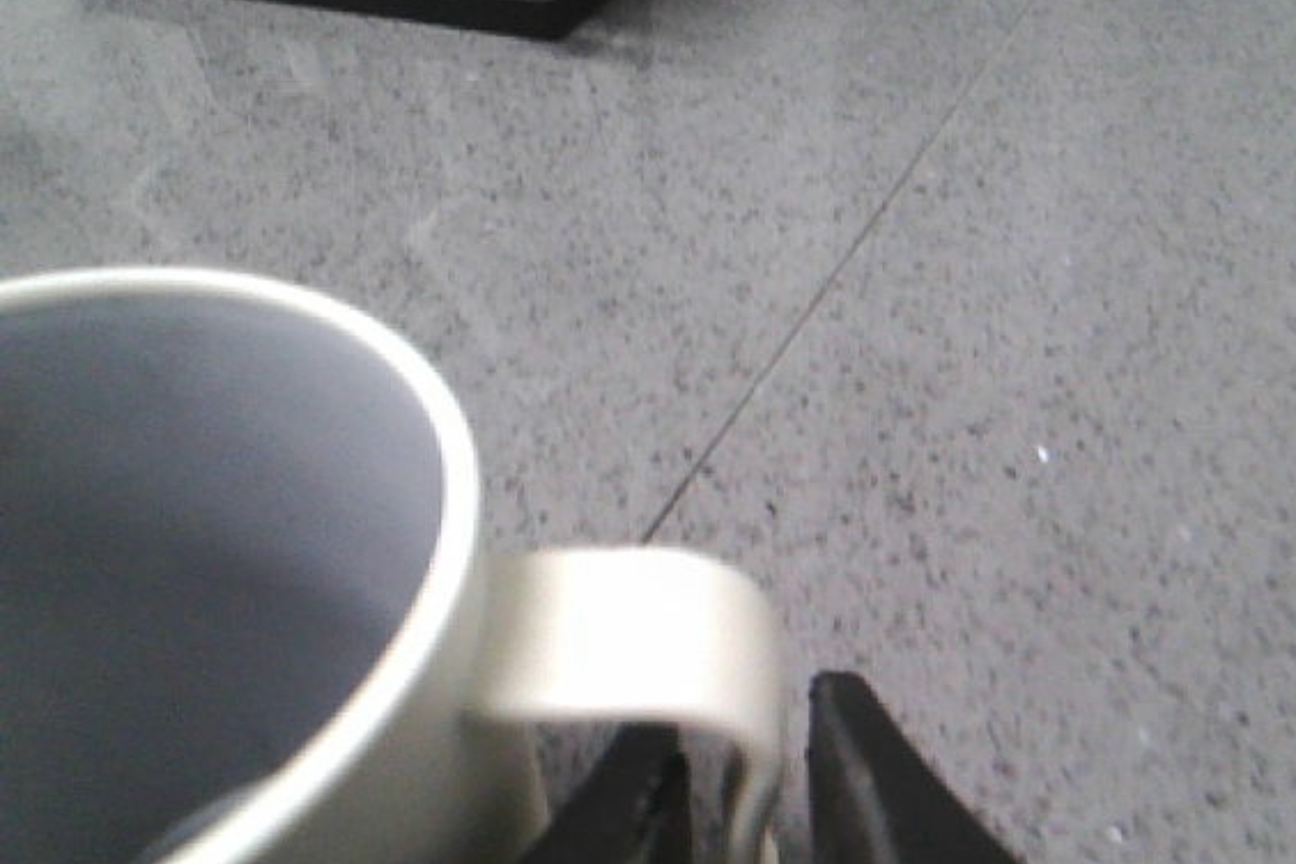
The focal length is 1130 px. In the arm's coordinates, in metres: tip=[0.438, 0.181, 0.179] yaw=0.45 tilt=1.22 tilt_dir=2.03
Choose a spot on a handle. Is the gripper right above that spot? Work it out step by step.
Handle: pixel (633, 633)
Where the gripper would land: (757, 766)
Error right in the picture ≈ -0.010 m
Error up in the picture ≈ -0.004 m
Picture right, in the arm's axes = (cos(yaw), sin(yaw)) = (cos(0.45), sin(0.45)) = (0.900, 0.435)
Picture up, in the arm's axes = (-sin(yaw), cos(yaw)) = (-0.435, 0.900)
Move = error right × picture right + error up × picture up = -0.010 × (0.900, 0.435) + (-0.004) × (-0.435, 0.900) = (-0.007, -0.008) m
New position = tip + move = (0.438, 0.181) + (-0.007, -0.008) = (0.431, 0.173) m
Distance to move = √((-0.007)² + (-0.008)²) = 0.011 m
Lined up (within 0.02 m)? 0.011 < 0.02, so yes
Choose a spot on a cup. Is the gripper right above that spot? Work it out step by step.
Cup: pixel (233, 623)
Where the gripper would land: (757, 766)
Error right in the picture ≈ -0.067 m
Error up in the picture ≈ 0.029 m
Picture right, in the arm's axes = (cos(yaw), sin(yaw)) = (cos(0.45), sin(0.45)) = (0.900, 0.435)
Picture up, in the arm's axes = (-sin(yaw), cos(yaw)) = (-0.435, 0.900)
Move = error right × picture right + error up × picture up = -0.067 × (0.900, 0.435) + 0.029 × (-0.435, 0.900) = (-0.073, -0.003) m
New position = tip + move = (0.438, 0.181) + (-0.073, -0.003) = (0.365, 0.178) m
Distance to move = √((-0.073)² + (-0.003)²) = 0.073 m
Lined up (within 0.02 m)? 0.073 ≥ 0.02, so no
